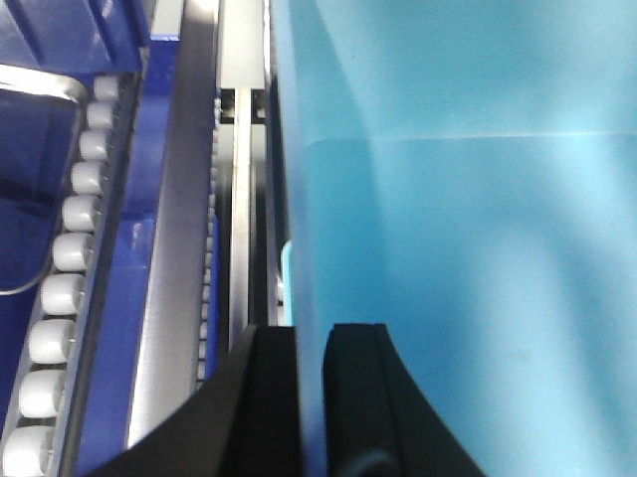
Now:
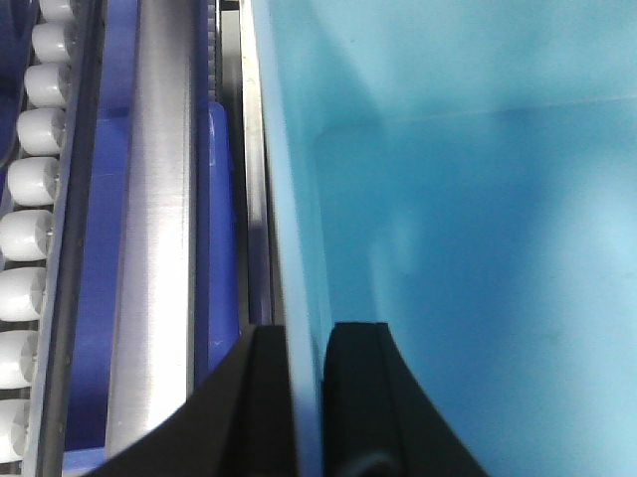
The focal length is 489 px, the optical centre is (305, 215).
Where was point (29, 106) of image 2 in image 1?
[63, 230]
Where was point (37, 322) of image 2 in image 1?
[54, 417]
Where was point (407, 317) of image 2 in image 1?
hidden
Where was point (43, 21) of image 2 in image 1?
[80, 159]
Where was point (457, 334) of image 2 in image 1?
hidden
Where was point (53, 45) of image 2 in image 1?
[88, 180]
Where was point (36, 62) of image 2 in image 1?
[72, 192]
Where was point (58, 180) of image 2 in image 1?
[82, 294]
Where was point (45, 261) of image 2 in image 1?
[65, 364]
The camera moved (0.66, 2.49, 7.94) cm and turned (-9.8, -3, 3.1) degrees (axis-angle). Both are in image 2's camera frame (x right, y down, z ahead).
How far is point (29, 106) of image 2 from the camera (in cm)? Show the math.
Same point in image 1: (63, 230)
Lens distortion: small
With the camera's turn undone = (63, 230) rotated by (9.8, 3, -3.1) degrees = (91, 159)
Shift in x = 91 − 29 = 62 px
Pixels from centre = 91 − 305 = -214 px
Depth = (focal length × move right − pixels from centre × move ahead) / shift = (489 × 0.66 − (-214) × 7.94) / 62 = (322.74 − (-1699.16)) / 62 = 2021.9 / 62 = 32.6 cm
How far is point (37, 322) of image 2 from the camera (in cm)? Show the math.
Same point in image 1: (54, 417)
Lens distortion: small
With the camera's turn undone = (54, 417) rotated by (9.8, 3, -3.1) degrees = (106, 333)
Shift in x = 106 − 37 = 69 px
Pixels from centre = 106 − 305 = -199 px
Depth = (focal length × move right − pixels from centre × move ahead) / shift = (489 × 0.66 − (-199) × 7.94) / 69 = (322.74 − (-1580.06)) / 69 = 1902.8 / 69 = 27.6 cm
